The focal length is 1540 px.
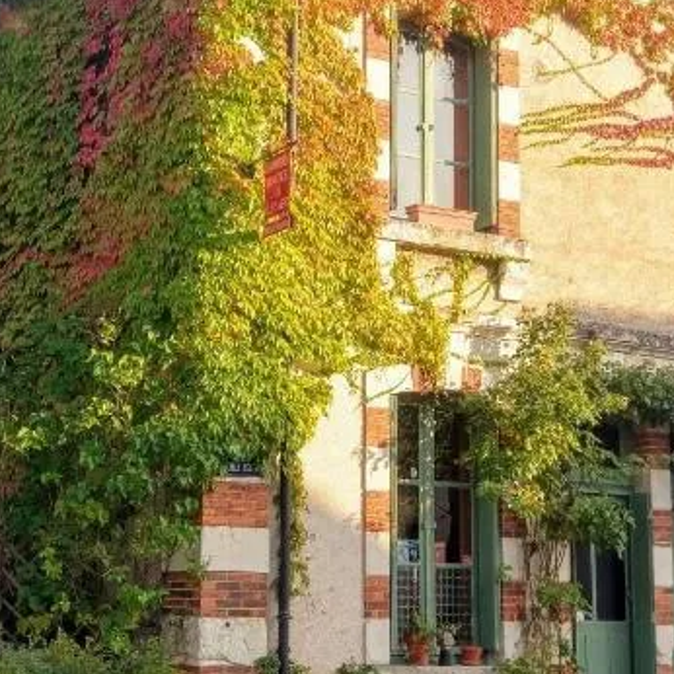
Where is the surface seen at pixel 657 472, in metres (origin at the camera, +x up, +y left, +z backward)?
(-1.13, -2.66, -12.98)

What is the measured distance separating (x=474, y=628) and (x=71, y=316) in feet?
12.9

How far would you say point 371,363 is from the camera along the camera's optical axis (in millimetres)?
11223

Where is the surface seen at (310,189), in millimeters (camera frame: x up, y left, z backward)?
(1060, 191, -11140)

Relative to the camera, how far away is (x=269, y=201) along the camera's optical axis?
34.7 feet

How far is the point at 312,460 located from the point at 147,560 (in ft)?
4.57

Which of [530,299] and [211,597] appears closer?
[211,597]

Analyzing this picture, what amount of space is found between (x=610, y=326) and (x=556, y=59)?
231 cm

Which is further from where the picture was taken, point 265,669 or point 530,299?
point 530,299

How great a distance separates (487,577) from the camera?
11997 mm

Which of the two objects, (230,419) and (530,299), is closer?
(230,419)

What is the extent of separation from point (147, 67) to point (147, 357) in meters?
2.33

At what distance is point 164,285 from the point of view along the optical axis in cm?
1074

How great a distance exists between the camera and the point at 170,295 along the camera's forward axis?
10.6m

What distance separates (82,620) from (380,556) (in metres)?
2.23

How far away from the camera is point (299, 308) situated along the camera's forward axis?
425 inches

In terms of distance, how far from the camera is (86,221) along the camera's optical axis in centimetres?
1193

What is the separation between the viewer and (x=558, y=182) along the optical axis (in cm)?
1282

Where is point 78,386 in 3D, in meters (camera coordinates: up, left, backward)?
(-0.36, 1.88, -11.15)

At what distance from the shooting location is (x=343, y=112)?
451 inches

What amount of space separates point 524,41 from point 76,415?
5.03 m
